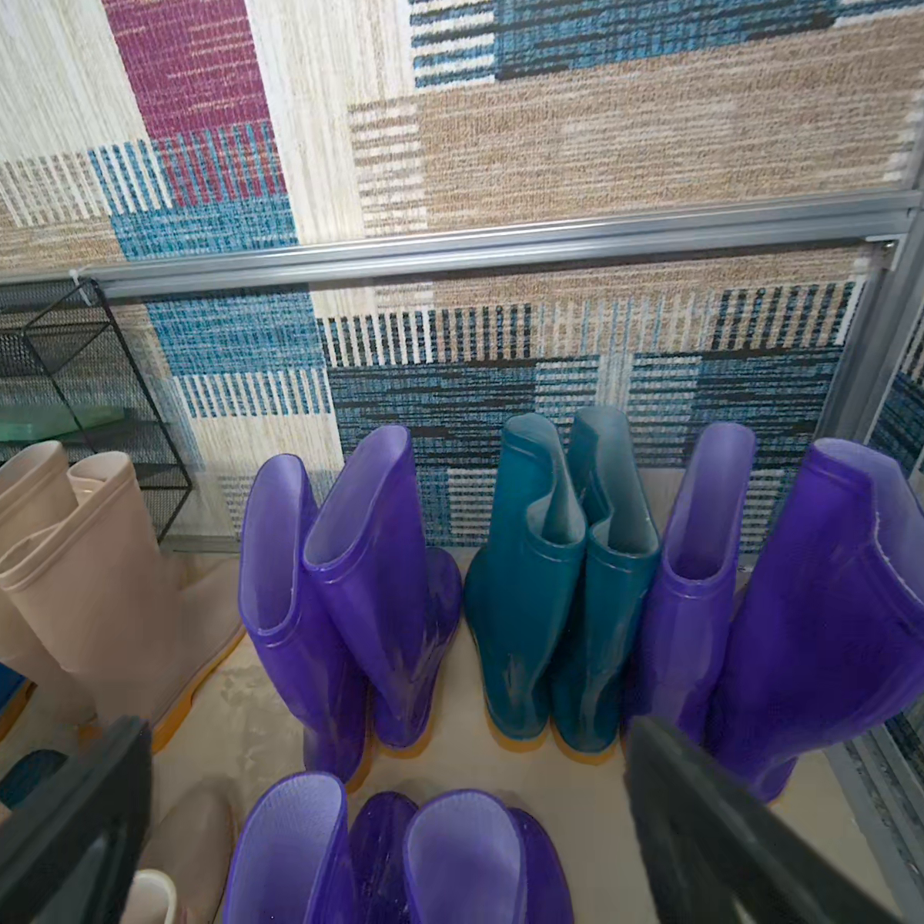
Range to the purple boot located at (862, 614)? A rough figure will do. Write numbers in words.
thirty-one centimetres

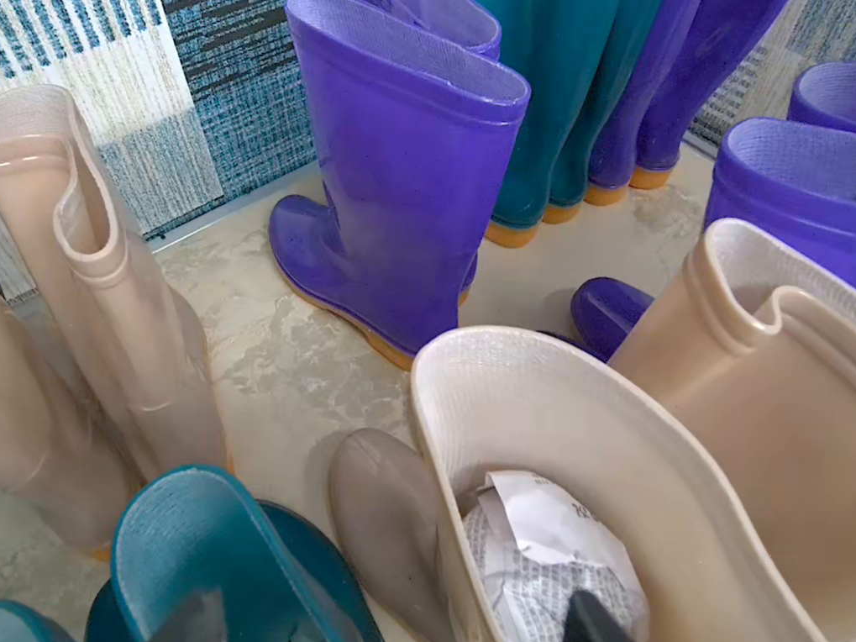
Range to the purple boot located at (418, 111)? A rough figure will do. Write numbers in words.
thirty-two centimetres

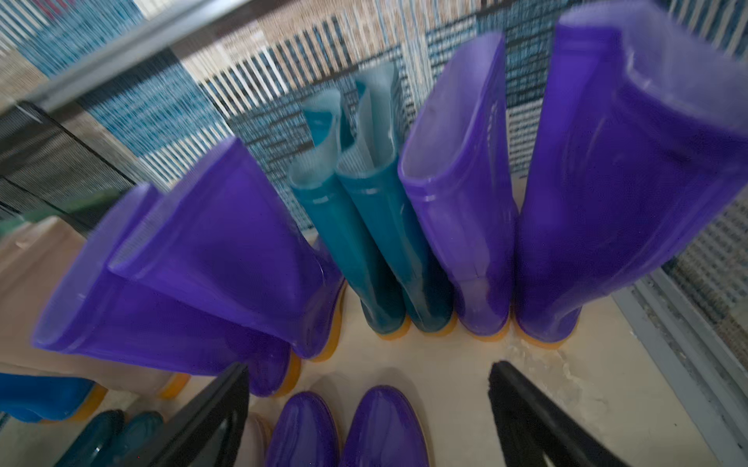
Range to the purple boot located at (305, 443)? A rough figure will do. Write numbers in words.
thirty centimetres

